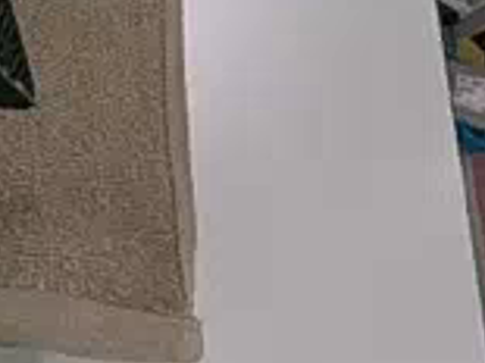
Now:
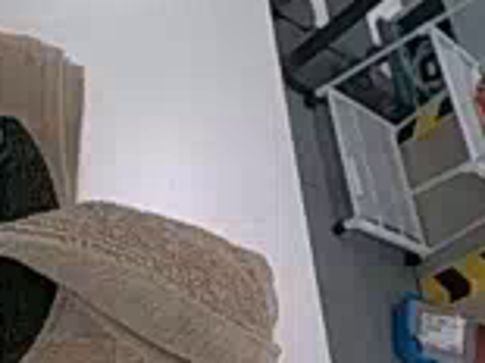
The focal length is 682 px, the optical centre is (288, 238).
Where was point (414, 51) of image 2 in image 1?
out of view
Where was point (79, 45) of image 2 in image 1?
out of view
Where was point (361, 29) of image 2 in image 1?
out of view
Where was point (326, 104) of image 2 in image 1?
out of view
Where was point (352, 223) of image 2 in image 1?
out of view
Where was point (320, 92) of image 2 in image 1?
out of view
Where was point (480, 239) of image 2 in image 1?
out of view
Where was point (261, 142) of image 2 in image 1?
out of view
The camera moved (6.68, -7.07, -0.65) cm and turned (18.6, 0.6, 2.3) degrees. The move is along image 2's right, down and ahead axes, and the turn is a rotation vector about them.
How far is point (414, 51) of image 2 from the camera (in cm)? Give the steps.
In image 1: out of view, so can't triangulate
Depth: about 267.0 cm
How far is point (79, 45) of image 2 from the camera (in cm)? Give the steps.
In image 1: out of view, so can't triangulate
Depth: about 44.6 cm
